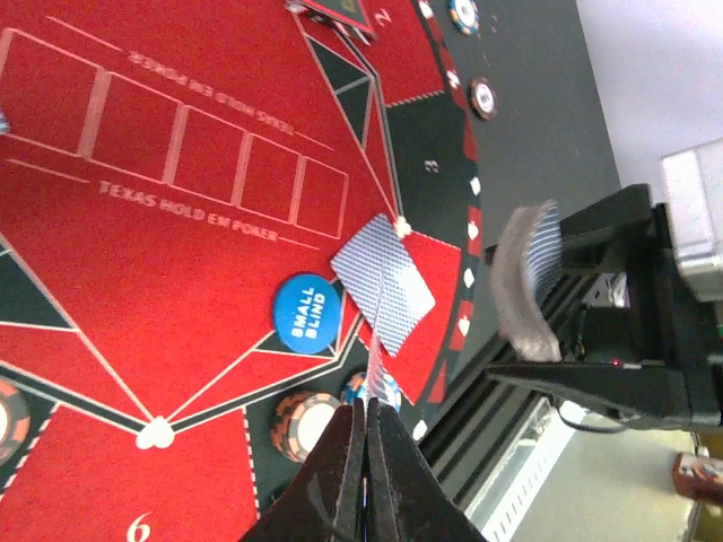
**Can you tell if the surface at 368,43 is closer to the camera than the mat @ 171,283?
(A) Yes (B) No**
B

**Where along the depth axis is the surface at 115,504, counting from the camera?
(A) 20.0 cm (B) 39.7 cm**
A

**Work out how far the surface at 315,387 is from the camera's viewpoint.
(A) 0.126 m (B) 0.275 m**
B

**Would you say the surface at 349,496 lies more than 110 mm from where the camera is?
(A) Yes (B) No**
B

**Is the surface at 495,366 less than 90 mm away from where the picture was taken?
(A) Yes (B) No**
B

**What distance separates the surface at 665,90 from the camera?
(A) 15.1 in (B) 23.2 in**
B

